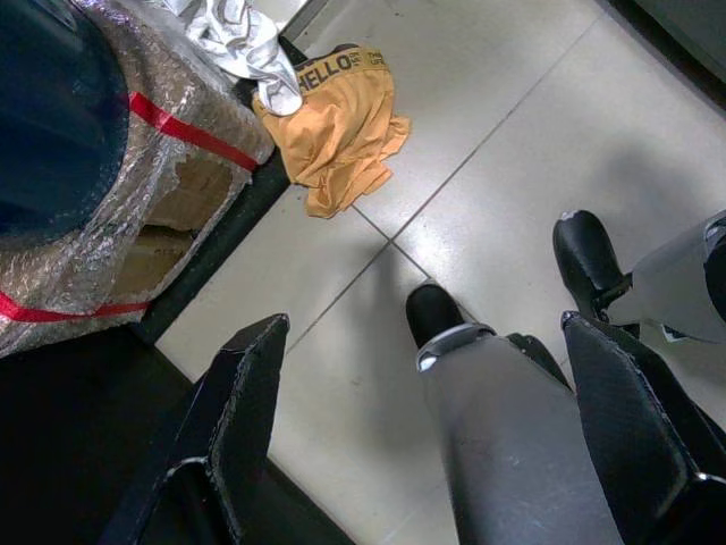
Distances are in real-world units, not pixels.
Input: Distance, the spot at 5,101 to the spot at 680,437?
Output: 0.353 m.
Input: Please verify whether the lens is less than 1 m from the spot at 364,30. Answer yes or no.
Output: Yes.
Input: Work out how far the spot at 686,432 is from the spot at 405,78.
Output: 0.615 m.
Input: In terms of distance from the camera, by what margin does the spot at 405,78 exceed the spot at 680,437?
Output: 0.542 m.
